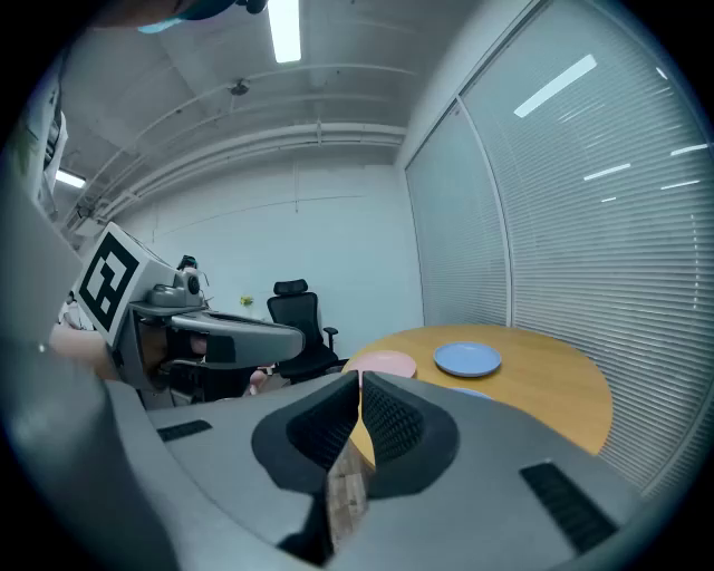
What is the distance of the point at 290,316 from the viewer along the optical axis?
1785 mm

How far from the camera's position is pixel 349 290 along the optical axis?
6.947 ft

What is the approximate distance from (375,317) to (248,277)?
1748mm

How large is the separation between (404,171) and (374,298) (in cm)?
181.2

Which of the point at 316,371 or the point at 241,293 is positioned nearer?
the point at 316,371

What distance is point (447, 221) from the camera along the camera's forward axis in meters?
1.41

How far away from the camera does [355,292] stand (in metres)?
2.12

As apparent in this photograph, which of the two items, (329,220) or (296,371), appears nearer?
(296,371)

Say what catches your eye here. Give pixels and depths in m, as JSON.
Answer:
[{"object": "pink plate", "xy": [386, 365], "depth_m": 0.657}]

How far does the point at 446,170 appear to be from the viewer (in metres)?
1.27

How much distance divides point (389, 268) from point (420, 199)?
0.94 m

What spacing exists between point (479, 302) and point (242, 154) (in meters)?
3.12

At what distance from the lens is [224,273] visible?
76.87 inches

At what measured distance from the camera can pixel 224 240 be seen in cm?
196.6

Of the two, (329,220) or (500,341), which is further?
(329,220)

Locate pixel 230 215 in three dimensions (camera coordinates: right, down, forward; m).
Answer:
(-1.812, -1.014, 1.979)

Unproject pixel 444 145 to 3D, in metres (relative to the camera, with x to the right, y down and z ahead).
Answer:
(0.815, -1.319, 1.199)

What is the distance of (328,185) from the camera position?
2130 millimetres
